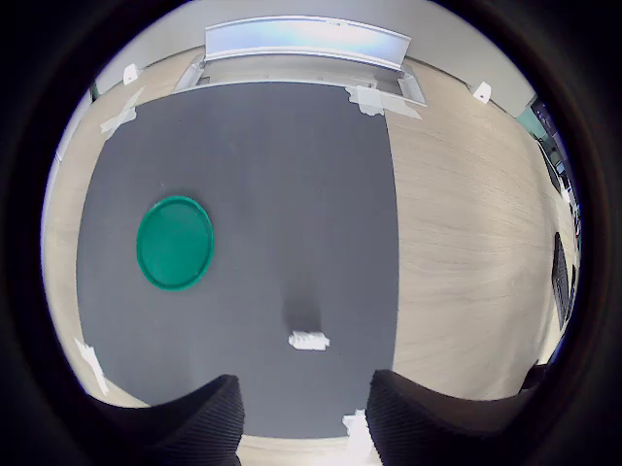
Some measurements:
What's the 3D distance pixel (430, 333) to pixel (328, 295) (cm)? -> approx. 11.0 cm
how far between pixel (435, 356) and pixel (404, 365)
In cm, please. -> approx. 3.8 cm
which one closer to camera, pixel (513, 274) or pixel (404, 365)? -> pixel (404, 365)
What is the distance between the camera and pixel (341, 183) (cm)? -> approx. 24.8 cm
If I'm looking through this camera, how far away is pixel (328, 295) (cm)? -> approx. 22.6 cm
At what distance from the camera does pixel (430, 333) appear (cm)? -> approx. 23.0 cm
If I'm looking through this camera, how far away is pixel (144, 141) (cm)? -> approx. 23.4 cm
